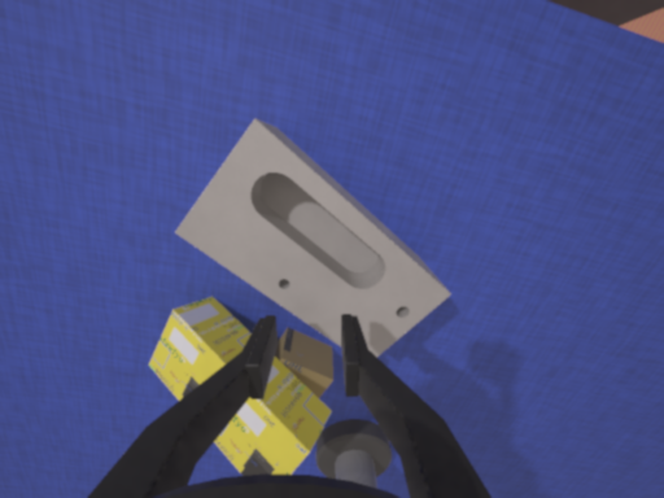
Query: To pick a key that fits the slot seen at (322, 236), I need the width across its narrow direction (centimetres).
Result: 2.7
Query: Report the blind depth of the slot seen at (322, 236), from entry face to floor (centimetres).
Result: 2.4
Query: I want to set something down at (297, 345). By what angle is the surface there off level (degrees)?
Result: 90
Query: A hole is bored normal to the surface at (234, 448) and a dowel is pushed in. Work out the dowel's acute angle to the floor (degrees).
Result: 62
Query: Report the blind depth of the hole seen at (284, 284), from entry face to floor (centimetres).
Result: 0.9
